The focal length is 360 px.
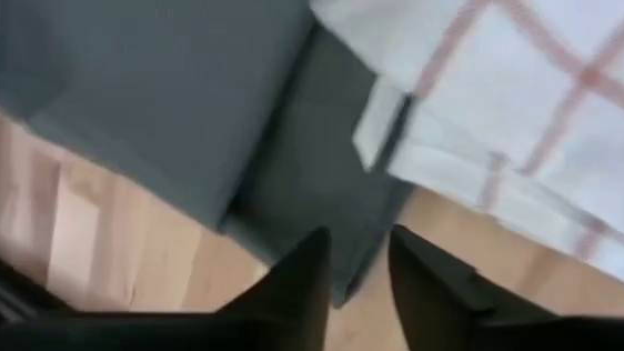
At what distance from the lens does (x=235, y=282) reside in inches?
9.14

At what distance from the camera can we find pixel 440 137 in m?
0.16

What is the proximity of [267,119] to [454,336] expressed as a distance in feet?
0.42

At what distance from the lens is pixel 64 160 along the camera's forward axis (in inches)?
10.84

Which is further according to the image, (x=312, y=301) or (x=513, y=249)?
(x=513, y=249)

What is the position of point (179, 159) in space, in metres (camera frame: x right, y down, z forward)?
(-0.068, -0.008, 0.185)

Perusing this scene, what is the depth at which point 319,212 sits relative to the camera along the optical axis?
0.18 meters

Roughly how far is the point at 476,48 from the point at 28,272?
374mm

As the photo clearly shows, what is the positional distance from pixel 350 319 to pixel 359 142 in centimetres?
10.6

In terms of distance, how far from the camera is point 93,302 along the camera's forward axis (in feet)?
0.93

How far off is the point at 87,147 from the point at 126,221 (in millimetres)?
70

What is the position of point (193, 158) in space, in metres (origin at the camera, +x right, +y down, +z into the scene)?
(-0.059, -0.008, 0.181)

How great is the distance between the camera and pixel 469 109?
149 mm

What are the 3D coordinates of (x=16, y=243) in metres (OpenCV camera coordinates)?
(-0.254, 0.059, 0.308)

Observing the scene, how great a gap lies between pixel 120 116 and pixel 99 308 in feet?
0.56

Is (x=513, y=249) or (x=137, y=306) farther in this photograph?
(x=137, y=306)

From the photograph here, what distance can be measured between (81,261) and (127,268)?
0.05 meters

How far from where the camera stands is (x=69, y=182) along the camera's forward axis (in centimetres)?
27.6

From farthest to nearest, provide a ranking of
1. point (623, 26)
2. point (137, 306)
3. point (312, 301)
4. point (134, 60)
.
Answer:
point (137, 306)
point (134, 60)
point (623, 26)
point (312, 301)

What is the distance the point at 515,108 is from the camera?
146 millimetres

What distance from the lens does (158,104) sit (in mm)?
188

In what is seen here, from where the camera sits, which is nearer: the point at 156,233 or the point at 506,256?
the point at 506,256

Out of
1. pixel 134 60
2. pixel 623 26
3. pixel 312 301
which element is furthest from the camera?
pixel 134 60
